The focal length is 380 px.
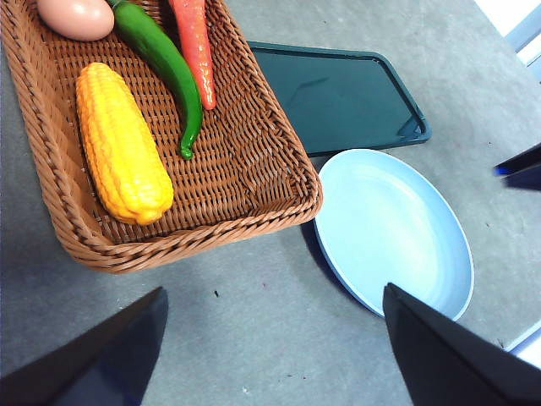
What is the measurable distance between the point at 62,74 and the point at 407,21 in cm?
64.1

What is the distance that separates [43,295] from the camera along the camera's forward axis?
0.823 ft

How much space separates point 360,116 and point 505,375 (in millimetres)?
465

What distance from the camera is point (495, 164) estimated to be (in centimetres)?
61.2

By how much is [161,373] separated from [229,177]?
17.0cm

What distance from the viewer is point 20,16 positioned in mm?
274

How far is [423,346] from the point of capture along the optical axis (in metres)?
0.093

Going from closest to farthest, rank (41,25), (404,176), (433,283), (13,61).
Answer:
(13,61) < (41,25) < (433,283) < (404,176)

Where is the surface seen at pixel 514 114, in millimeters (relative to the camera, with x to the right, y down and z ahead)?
(456, -171, 741)

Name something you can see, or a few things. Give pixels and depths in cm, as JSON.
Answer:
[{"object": "carrot", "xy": [196, 46], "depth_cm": 36.3}, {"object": "tan egg", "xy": [77, 17], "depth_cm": 32.3}, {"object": "corn", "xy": [121, 146], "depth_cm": 26.5}, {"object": "green chili pepper", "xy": [165, 63], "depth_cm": 35.1}, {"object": "basket", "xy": [270, 181], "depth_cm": 34.1}]

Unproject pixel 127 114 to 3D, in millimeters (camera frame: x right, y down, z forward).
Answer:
(-108, -64, 279)

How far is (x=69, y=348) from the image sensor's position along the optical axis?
3.34 inches

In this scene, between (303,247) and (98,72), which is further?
(303,247)

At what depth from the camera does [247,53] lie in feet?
1.199

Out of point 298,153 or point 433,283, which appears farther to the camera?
point 433,283

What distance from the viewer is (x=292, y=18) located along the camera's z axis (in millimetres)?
558

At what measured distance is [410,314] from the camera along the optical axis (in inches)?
3.91

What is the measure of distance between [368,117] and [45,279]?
41.1cm
